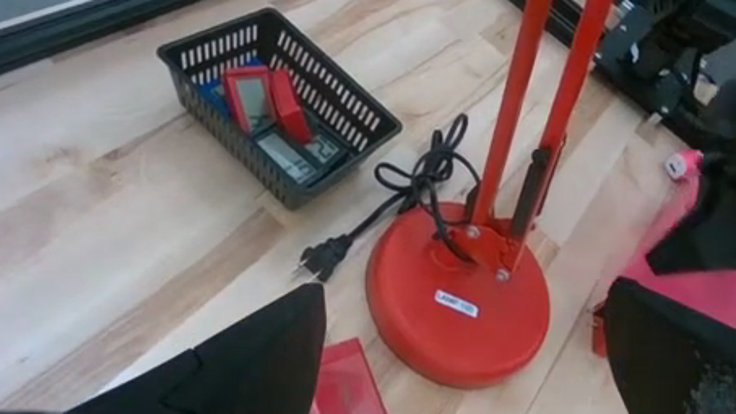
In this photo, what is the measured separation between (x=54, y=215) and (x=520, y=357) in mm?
333

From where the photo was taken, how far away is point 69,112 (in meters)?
0.406

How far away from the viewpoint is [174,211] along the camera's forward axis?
388 mm

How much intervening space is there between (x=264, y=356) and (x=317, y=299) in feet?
0.087

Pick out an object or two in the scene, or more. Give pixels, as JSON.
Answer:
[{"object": "black mesh basket", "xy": [280, 101]}]

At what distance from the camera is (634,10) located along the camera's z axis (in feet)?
2.433

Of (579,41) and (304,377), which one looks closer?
(304,377)

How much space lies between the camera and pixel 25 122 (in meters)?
0.392

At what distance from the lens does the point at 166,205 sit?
0.389m

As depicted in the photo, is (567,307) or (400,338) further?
(567,307)

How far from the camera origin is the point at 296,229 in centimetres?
40.9

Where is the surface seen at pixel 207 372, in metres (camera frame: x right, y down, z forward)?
(-0.020, 0.021, 0.068)

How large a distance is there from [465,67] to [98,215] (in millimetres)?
395

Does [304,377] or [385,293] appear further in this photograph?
[385,293]

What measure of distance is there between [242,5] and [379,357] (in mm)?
363

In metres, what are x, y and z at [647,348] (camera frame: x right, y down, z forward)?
(0.047, 0.024, 0.083)

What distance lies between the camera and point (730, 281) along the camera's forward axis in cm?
51.7

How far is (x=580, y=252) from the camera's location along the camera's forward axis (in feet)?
1.592
